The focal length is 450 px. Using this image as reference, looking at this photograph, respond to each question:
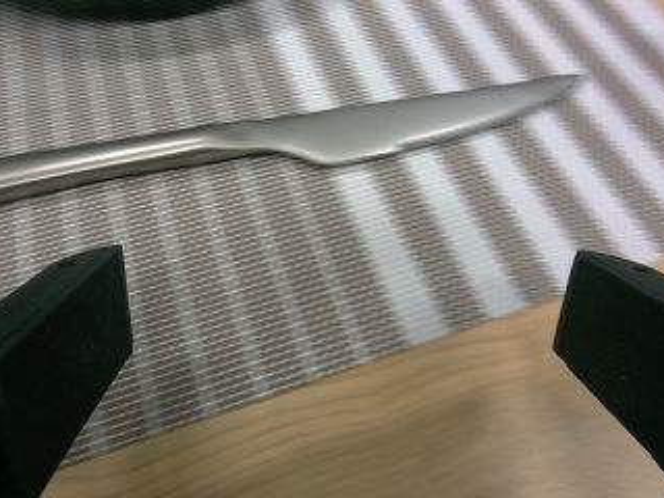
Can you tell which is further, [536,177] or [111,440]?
[536,177]

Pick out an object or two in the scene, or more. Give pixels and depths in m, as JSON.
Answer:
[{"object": "grey striped placemat", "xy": [297, 272], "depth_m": 0.119}, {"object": "steel knife", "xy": [277, 146], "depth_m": 0.132}]

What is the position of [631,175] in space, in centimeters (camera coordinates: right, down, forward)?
(9.2, -2.3, 14.5)

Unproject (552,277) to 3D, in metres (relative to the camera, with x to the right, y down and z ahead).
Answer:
(0.060, 0.008, 0.126)

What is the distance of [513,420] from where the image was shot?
108 millimetres

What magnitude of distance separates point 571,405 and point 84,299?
0.358 feet

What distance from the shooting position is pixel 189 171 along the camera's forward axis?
0.427 ft

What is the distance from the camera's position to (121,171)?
0.408 ft

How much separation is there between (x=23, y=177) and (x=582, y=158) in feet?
0.54

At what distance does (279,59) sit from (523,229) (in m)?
0.10

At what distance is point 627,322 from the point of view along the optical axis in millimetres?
75

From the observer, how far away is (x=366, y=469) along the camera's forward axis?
10.0cm

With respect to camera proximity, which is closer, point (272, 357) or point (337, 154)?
point (272, 357)

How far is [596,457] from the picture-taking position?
0.11 metres

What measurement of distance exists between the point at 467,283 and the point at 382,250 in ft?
0.08

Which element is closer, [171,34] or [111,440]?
[111,440]

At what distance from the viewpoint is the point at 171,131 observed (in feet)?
0.42

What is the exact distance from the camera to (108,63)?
5.79 inches
